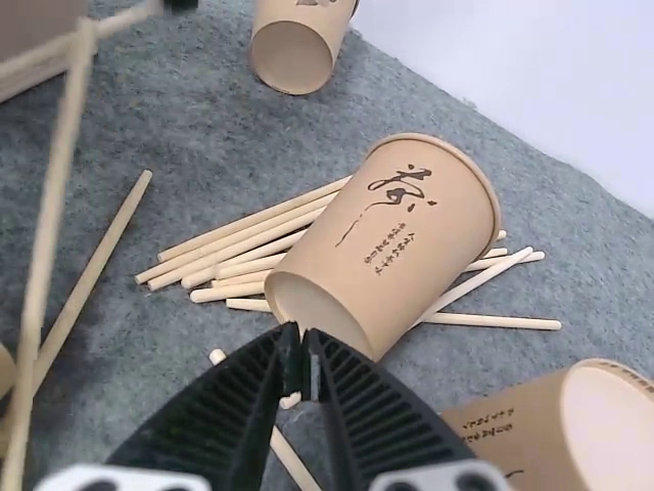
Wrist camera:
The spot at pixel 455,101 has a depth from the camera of 14 inches.
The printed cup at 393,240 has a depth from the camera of 7 inches.
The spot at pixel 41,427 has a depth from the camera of 6 inches.
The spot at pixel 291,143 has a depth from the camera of 10 inches.
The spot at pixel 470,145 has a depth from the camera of 13 inches.
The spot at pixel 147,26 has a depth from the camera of 11 inches.
